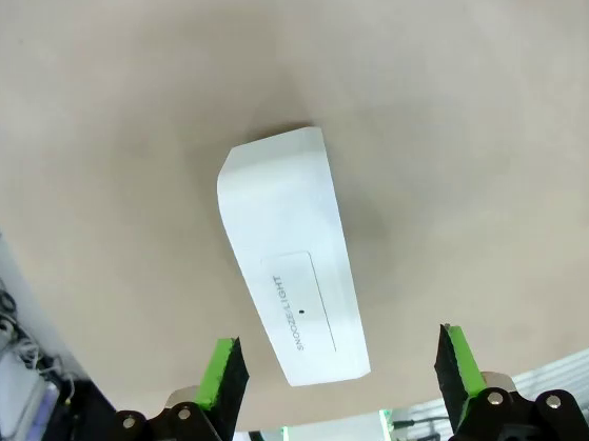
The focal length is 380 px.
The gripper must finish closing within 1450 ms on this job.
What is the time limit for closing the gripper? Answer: The gripper must finish closing within 1450 ms.
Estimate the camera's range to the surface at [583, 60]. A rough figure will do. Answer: Maybe 19 cm.
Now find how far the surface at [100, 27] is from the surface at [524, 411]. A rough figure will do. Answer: Just about 25 cm.
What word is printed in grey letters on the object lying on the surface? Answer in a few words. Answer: The word "SNOOZE/LIGHT"
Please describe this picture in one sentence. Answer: A long white plastic device lies on a plain beige surface, with two black and green gripper fingers at the bottom of the view and some cables at the lower left.
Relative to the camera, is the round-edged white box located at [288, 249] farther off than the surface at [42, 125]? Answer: No
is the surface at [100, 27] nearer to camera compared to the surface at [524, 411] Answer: No
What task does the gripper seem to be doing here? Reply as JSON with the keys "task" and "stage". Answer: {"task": "picking up a white device", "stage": "approaching with the jaws open"}
